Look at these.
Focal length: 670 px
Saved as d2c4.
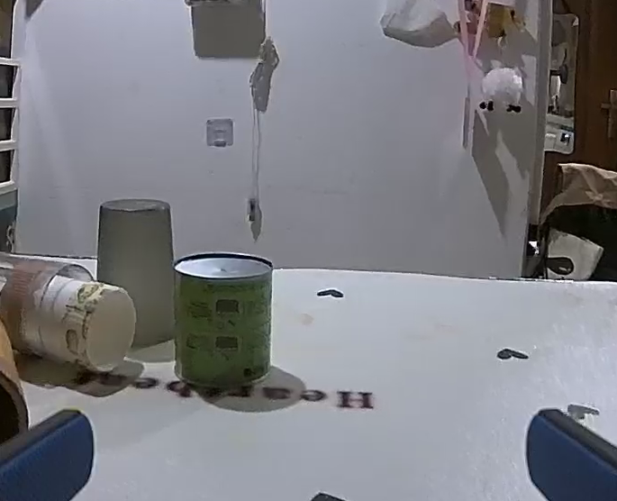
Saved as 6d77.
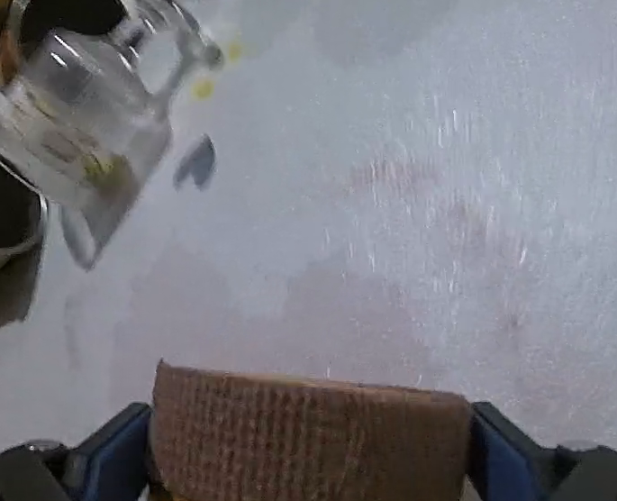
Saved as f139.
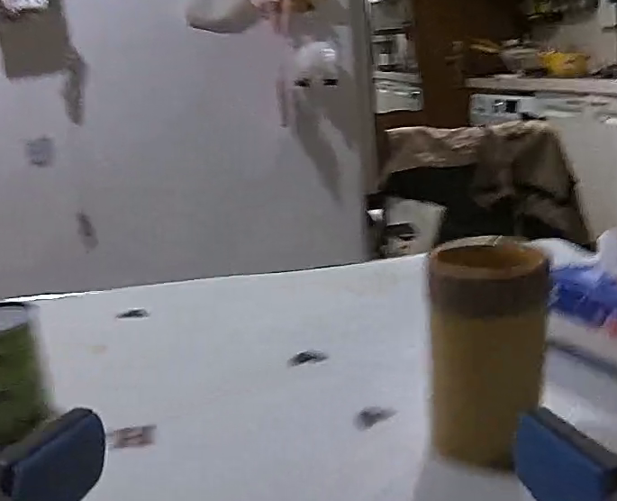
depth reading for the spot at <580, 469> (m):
0.10
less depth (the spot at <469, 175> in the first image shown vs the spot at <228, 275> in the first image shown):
spot at <228, 275> in the first image shown
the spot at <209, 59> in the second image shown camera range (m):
0.36
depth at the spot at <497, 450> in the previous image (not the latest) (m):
0.11
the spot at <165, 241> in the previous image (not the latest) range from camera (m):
0.31
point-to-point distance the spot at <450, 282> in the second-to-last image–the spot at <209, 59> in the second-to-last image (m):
0.21
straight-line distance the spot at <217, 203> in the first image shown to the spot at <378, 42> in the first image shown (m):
0.48
